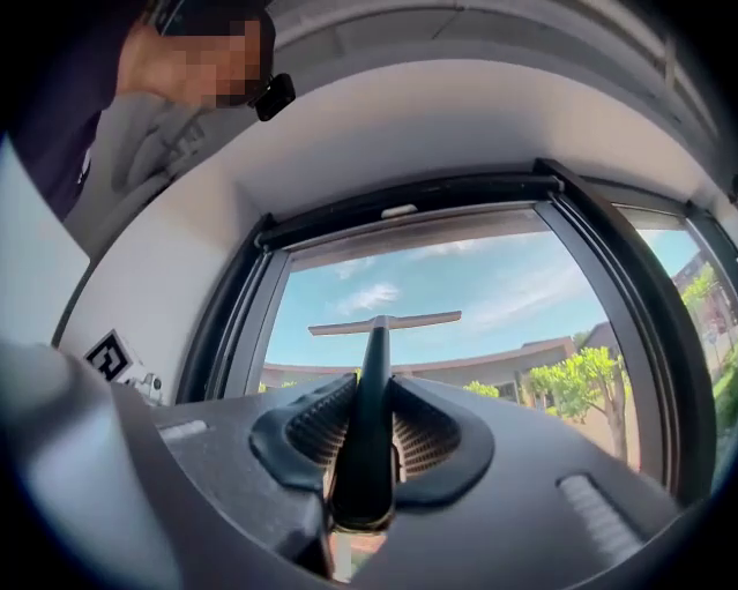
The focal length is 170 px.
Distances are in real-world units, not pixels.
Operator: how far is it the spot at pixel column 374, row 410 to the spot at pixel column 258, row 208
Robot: 63cm
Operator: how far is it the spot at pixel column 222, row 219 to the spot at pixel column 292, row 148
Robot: 27cm
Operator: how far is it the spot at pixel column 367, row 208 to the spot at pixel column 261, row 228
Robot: 35cm
